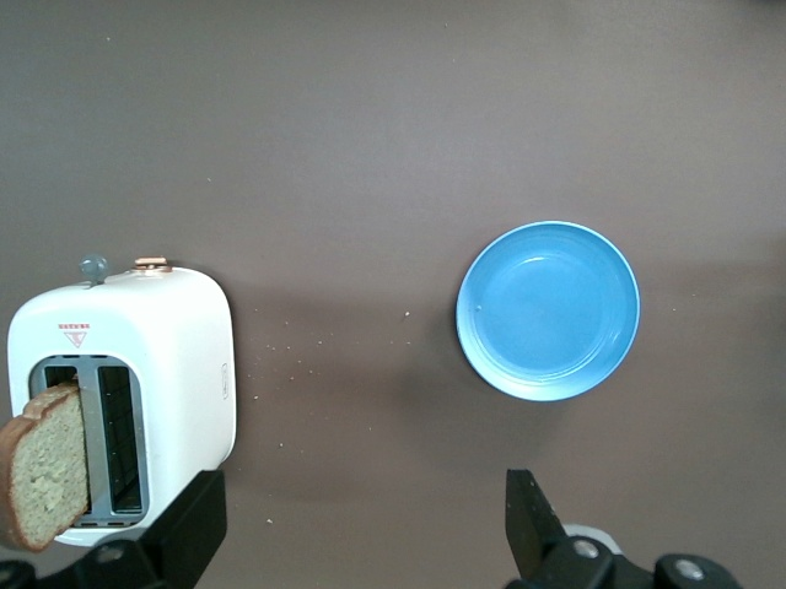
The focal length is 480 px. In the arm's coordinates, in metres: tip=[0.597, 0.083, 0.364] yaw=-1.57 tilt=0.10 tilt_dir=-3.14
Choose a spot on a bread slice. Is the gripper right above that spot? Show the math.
Bread slice: pixel (47, 466)
Where the gripper would land: (387, 292)
Error right in the picture ~ -0.249 m
Error up in the picture ~ -0.090 m
Picture right, in the arm's axes = (cos(yaw), sin(yaw)) = (cos(-1.57), sin(-1.57)) = (0.001, -1.000)
Picture up, in the arm's axes = (-sin(yaw), cos(yaw)) = (1.000, 0.001)
Move = error right * picture right + error up * picture up = -0.249 * (0.001, -1.000) + (-0.090) * (1.000, 0.001) = (-0.090, 0.249) m
New position = tip + move = (0.597, 0.083) + (-0.090, 0.249) = (0.507, 0.332) m
Length of the move = sqrt((-0.090)**2 + 0.249**2) = 0.265 m
Lined up (within 0.02 m)? 0.265 >= 0.02, so no
